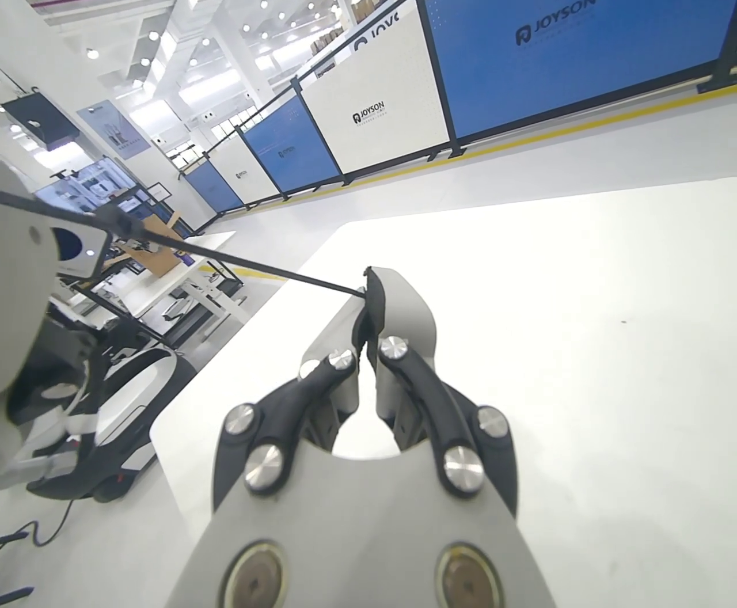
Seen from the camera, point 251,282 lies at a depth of 88 in.
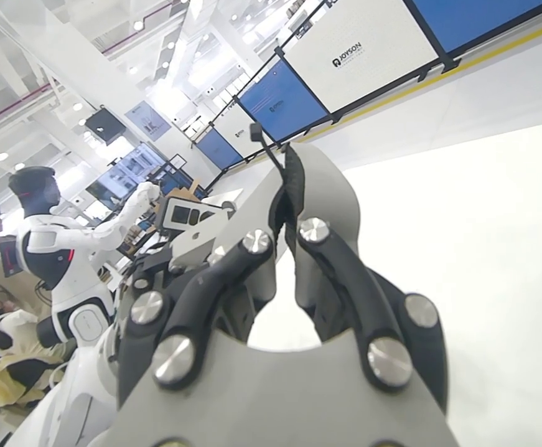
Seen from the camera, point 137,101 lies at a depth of 206 in.
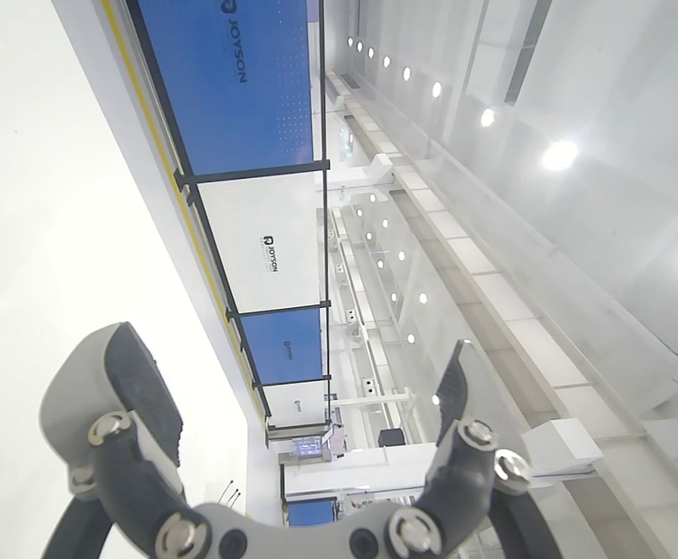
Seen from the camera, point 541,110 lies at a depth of 139 in.
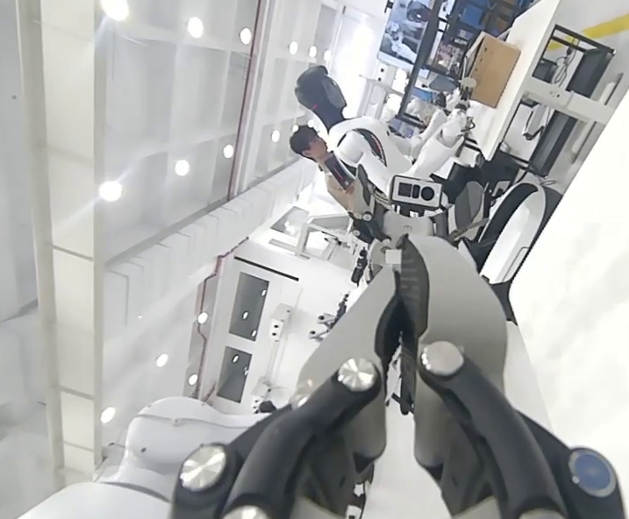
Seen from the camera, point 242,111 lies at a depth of 233 in.
